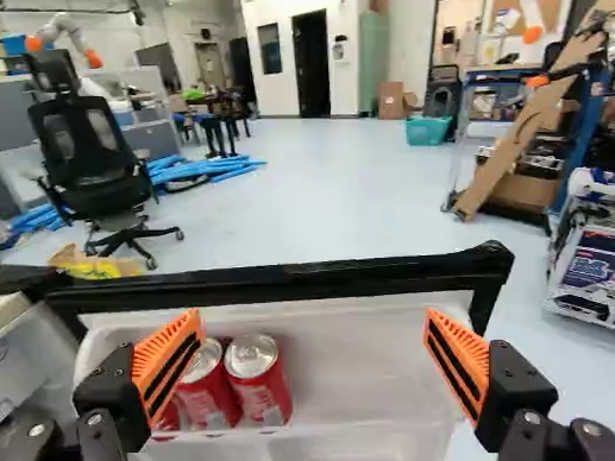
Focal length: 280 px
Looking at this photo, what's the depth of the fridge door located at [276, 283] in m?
0.27m

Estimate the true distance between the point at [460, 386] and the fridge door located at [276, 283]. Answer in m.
0.18m

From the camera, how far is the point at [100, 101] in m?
1.54m

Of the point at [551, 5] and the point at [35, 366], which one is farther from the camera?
the point at [551, 5]

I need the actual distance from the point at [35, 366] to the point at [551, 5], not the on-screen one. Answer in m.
5.25m

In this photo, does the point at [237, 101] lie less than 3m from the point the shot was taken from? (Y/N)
N

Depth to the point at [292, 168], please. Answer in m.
3.51m

